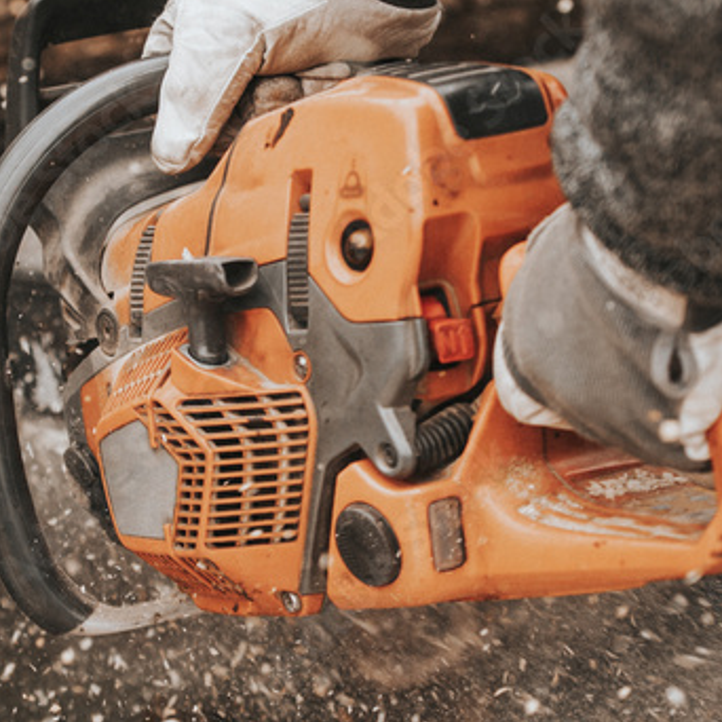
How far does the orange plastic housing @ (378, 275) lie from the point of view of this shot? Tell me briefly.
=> 70.2 centimetres, roughly.
